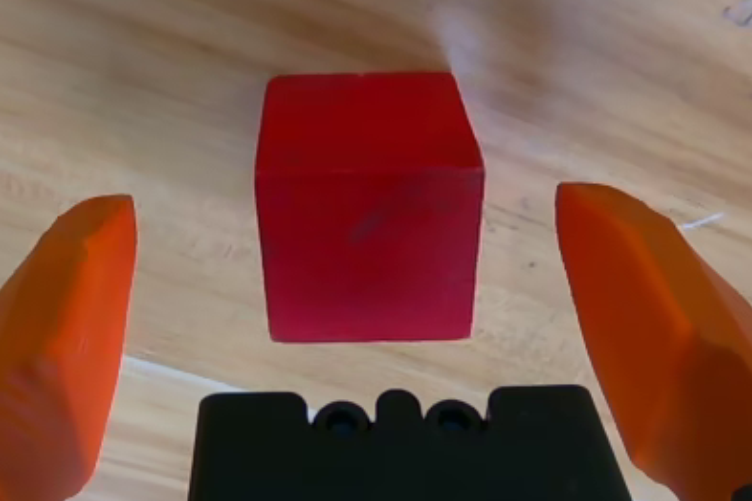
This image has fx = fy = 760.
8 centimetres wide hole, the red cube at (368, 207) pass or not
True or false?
True.

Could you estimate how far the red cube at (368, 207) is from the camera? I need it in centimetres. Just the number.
13.1

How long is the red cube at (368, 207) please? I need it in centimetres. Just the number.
5.5

